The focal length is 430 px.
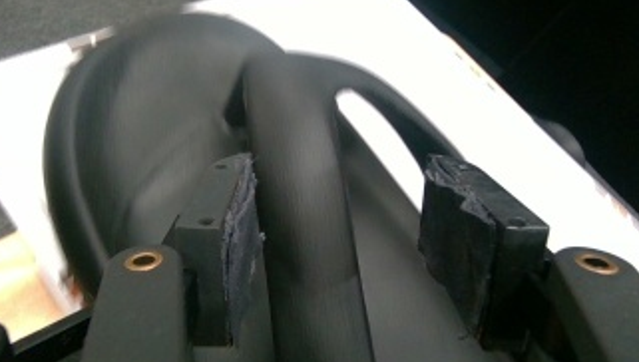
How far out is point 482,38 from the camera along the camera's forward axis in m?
1.211

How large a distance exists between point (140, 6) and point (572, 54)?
1.170 m

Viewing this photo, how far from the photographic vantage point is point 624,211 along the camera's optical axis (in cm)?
24.4

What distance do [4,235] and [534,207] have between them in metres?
0.990

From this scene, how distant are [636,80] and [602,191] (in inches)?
31.73

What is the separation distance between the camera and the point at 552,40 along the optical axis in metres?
1.039

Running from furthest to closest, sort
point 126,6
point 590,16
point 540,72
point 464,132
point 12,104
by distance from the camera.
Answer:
point 126,6 → point 540,72 → point 590,16 → point 464,132 → point 12,104

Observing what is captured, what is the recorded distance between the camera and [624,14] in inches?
34.86

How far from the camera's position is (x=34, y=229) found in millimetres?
132

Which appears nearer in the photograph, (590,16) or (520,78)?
(590,16)

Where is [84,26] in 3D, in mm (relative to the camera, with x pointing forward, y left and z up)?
(1170, 657, 431)

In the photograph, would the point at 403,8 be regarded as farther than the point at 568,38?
No

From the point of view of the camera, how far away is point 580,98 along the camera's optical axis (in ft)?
3.280

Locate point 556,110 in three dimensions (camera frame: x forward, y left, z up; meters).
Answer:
(1.063, -0.566, 0.169)

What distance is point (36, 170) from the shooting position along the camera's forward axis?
0.459ft

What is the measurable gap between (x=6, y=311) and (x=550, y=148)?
1.122ft

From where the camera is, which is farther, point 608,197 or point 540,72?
point 540,72

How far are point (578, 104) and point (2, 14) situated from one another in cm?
144.9

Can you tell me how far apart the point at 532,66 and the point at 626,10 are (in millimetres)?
239

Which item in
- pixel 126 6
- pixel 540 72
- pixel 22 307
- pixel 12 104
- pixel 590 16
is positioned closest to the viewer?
pixel 12 104

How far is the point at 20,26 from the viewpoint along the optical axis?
1.096 m

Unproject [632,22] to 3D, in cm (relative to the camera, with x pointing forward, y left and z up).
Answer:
(86.9, -60.7, 30.8)

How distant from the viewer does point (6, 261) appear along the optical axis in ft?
0.891
